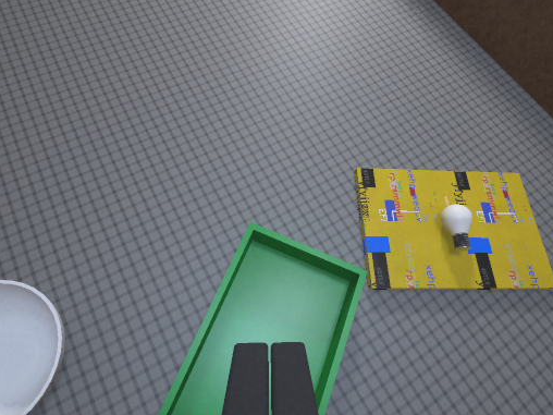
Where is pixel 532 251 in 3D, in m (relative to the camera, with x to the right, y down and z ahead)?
(0.309, 0.053, 0.417)

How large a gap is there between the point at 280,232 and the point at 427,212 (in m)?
0.183

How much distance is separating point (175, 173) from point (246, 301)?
7.01 inches

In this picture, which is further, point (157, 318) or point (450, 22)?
point (450, 22)

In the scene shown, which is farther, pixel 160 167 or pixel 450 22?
pixel 450 22

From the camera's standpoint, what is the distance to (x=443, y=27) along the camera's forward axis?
1.907 ft

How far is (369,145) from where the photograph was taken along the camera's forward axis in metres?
0.471

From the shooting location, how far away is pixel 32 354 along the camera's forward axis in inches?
13.04

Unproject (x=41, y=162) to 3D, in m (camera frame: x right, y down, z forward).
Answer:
(-0.282, -0.054, 0.415)

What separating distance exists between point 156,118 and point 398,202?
33.0 cm

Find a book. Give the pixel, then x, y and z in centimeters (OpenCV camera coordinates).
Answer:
(428,248), at (17.8, 4.9, 40.5)

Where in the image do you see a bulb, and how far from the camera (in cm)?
(457, 224), 39.1 cm

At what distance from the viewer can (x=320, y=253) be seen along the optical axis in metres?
0.362

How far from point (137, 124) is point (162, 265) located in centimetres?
19.2

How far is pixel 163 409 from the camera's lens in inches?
11.58

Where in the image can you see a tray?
[269, 312]

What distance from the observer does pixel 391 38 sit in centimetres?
55.9

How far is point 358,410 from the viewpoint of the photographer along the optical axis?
34.2 centimetres

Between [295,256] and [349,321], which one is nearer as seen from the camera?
[349,321]

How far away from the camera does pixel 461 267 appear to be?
40.0cm
